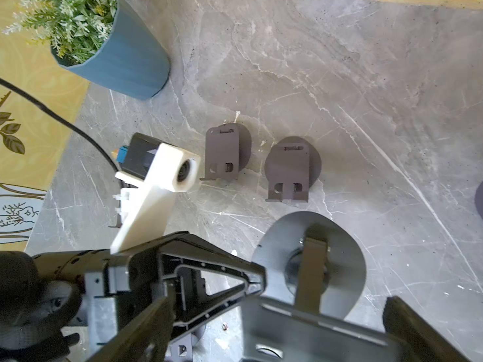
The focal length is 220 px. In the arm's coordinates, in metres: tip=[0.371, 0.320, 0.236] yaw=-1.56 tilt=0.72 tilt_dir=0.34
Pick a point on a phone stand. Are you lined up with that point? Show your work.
Phone stand: at (310, 251)
Where the gripper would land if it went straight down: (319, 258)
Offset right in the picture ≈ 0.009 m (measured in the arm's xy plane; from this camera angle, the point appears left of the landing spot)
Offset up in the picture ≈ 0.019 m
Picture right, in the arm's axes = (cos(yaw), sin(yaw)) = (cos(-1.56), sin(-1.56)) = (0.011, -1.000)
Picture up, in the arm's axes = (-sin(yaw), cos(yaw)) = (1.000, 0.011)
Move = offset right · picture right + offset up · picture up = 0.009 · (0.011, -1.000) + 0.019 · (1.000, 0.011) = (0.019, -0.009) m
New position = tip + move = (0.371, 0.320) + (0.019, -0.009) = (0.390, 0.311) m
Distance to move = √(0.019² + (-0.009)²) = 0.021 m
Lined up (within 0.02 m)? 0.021 ≥ 0.02, so no
